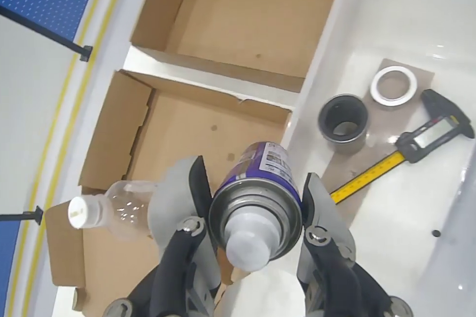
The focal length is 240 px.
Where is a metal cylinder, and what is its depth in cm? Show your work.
Location: (344, 115)
Edges: (318, 120), (366, 126)
Size in pixels = √((366 − 318)² + (126 − 120)²) = 48 px
Actual size ≈ 4.6 cm
Depth = focal length × actual size / size in pixels = 240 × 4.6 / 48 = 23.0 cm
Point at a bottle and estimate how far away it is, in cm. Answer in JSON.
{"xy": [119, 210], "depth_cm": 23.1}
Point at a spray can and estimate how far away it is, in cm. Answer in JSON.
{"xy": [254, 217], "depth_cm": 9.9}
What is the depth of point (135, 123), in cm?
41.4
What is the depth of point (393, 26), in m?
0.273
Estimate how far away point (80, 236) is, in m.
0.413
